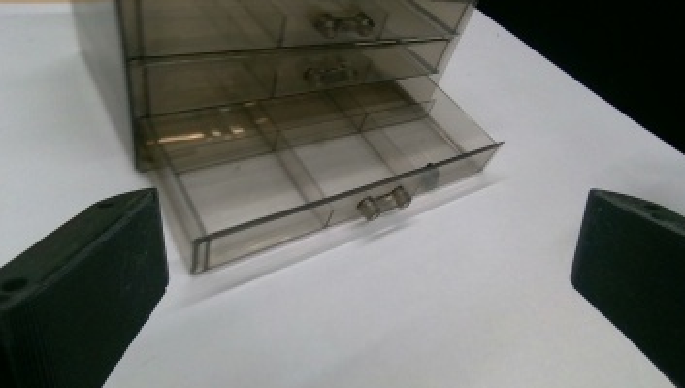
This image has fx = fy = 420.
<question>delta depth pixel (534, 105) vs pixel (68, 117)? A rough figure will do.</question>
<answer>approx. 18 cm</answer>
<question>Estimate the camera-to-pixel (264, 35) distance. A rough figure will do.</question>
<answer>approx. 22 cm</answer>
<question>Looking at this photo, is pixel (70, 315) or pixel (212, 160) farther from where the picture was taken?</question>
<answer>pixel (212, 160)</answer>
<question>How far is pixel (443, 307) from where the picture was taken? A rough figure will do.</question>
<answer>approx. 23 cm</answer>
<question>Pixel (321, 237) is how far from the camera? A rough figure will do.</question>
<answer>approx. 24 cm</answer>
